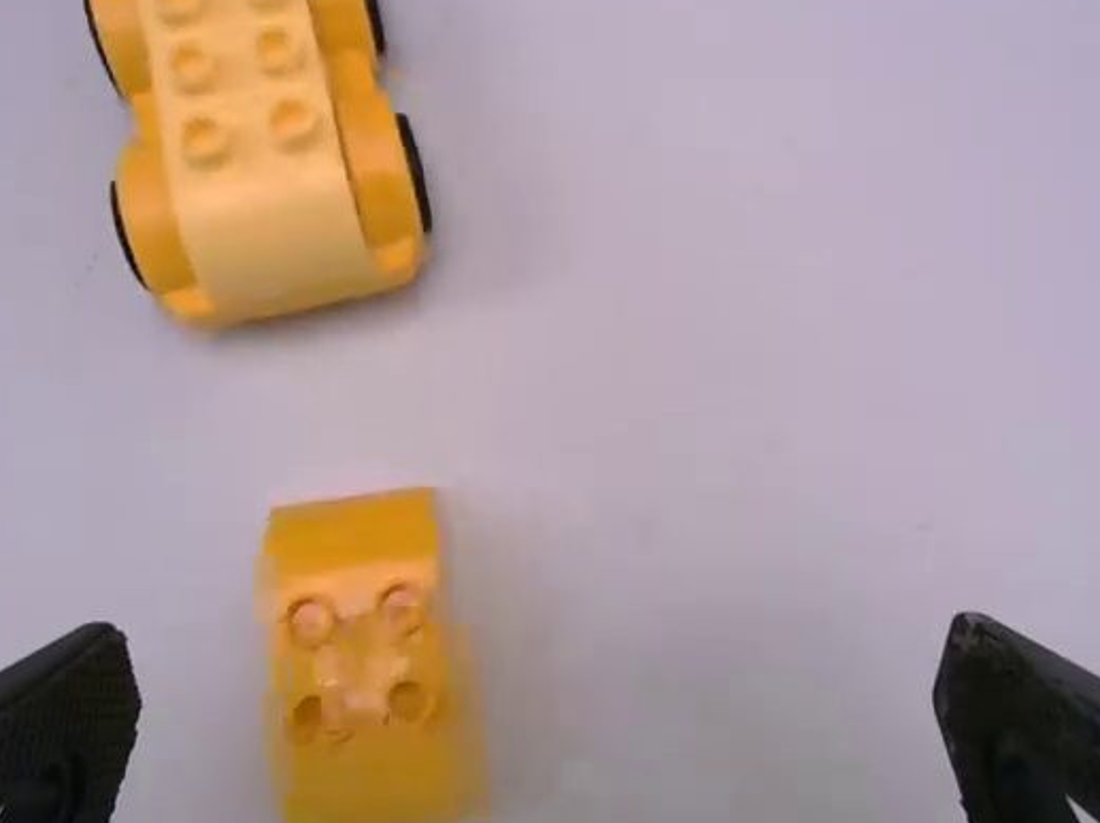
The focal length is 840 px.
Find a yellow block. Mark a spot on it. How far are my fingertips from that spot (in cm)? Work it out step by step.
Where the fingertips would meet: at (534, 666), depth ≈ 9.5 cm
Yellow block: at (377, 756), depth ≈ 13.7 cm
Forward = object depth - fingertip depth = 13.7 - 9.5 = 4.2 cm
Right of the fingertips ≈ -2.5 cm
Down from the fingertips ≈ 3.0 cm
Straight-line distance = √(forward² + right² + down²) = √(4.2² + (-2.5)² + 3.0²) = 5.7 cm
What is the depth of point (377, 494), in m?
0.168
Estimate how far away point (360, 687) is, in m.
0.137
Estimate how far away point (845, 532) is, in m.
0.175
